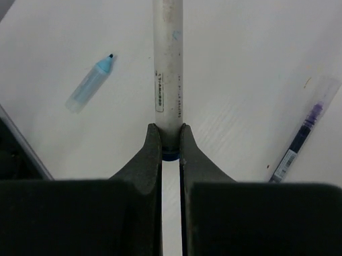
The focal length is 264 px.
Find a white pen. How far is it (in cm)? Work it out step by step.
Location: (167, 28)
Edge pixels: (153, 47), (182, 47)
Size in pixels = 182 - 153 = 29 px
Actual size: about 1.4 cm
Distance = focal length * actual size / size in pixels = 264 * 1.4 / 29 = 12.7 cm
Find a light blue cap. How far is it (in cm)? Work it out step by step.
Location: (91, 84)
Edge pixels: (70, 110), (113, 55)
Size in pixels = sqrt((113 - 70)^2 + (110 - 55)^2) = 70 px
Actual size: about 10.6 cm
Distance = focal length * actual size / size in pixels = 264 * 10.6 / 70 = 40.0 cm
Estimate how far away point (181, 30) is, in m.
0.131
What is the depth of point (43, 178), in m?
0.377
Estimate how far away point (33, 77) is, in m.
0.441
